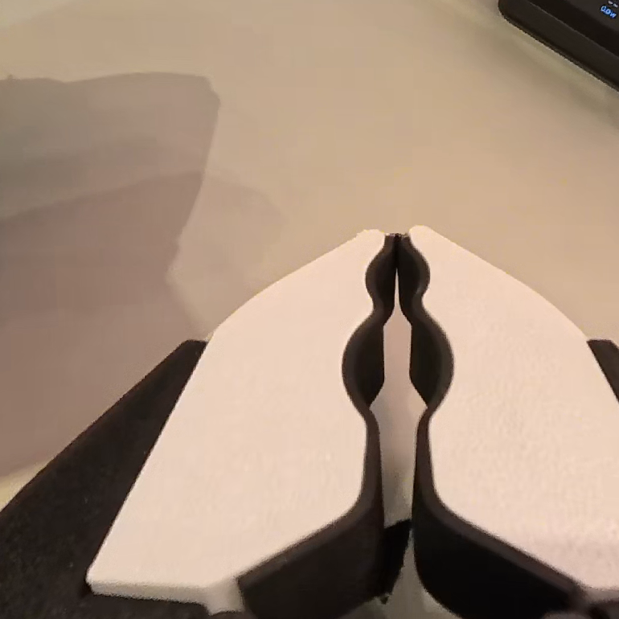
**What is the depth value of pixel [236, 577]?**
2.6 in or so.

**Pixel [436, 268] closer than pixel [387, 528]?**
yes

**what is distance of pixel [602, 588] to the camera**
Maybe 2.4 in.

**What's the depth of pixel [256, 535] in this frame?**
That's 2.8 in.

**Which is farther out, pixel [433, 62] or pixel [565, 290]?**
I think pixel [433, 62].

